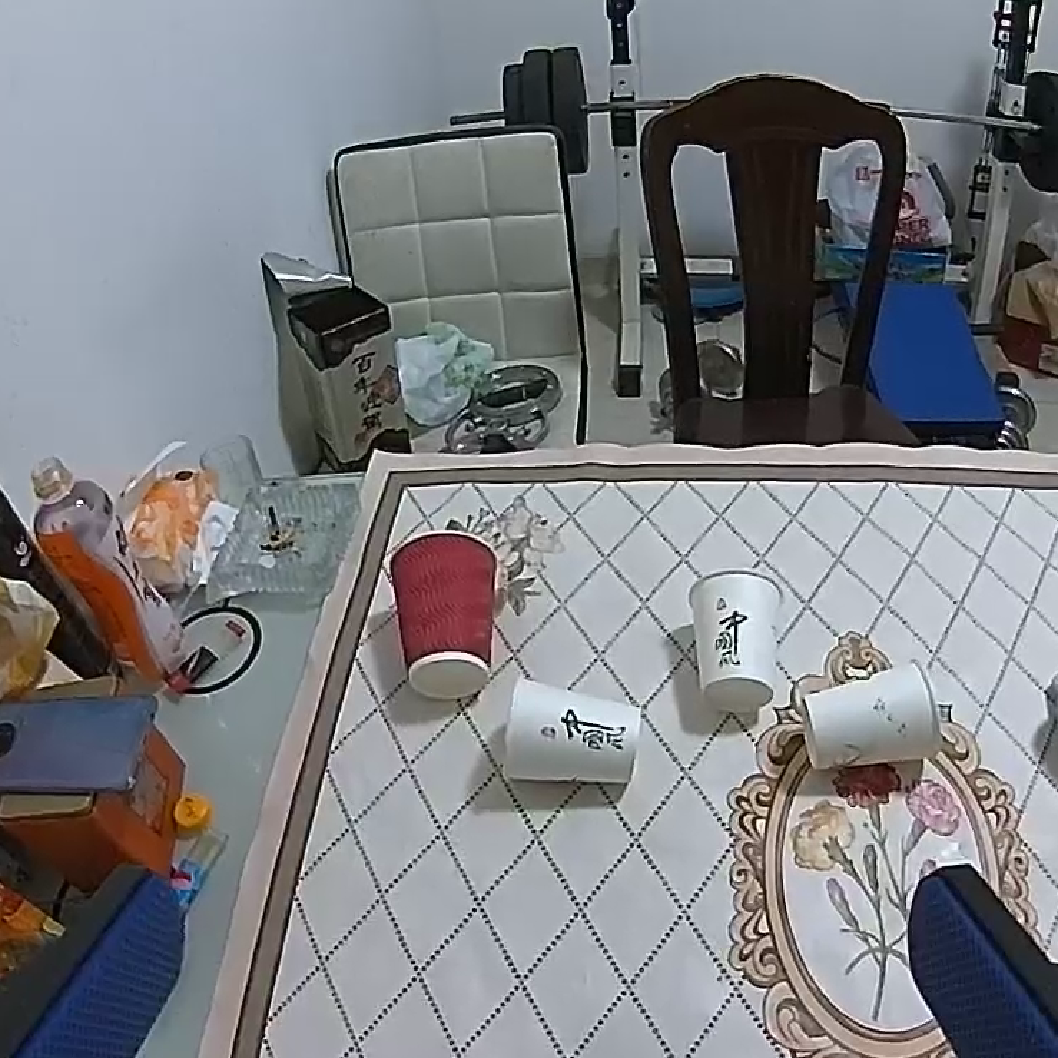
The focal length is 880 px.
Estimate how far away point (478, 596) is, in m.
0.686
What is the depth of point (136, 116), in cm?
80.1
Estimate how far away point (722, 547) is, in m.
0.767
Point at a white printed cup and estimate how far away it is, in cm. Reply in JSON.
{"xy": [881, 717], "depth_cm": 56.6}
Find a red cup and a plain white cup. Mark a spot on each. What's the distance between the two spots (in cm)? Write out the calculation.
Red cup: pixel (444, 576), depth ~ 67.9 cm
Plain white cup: pixel (738, 607), depth ~ 63.9 cm
Gap across the image ~ 22.2 cm
Depth gap = 67.9 - 63.9 = 4.0 cm
Total distance = sqrt(gap across the image**2 + depth gap**2) = sqrt(22.2**2 + 4.0**2) = 22.6 cm
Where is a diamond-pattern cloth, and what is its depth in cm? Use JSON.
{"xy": [491, 989], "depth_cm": 53.1}
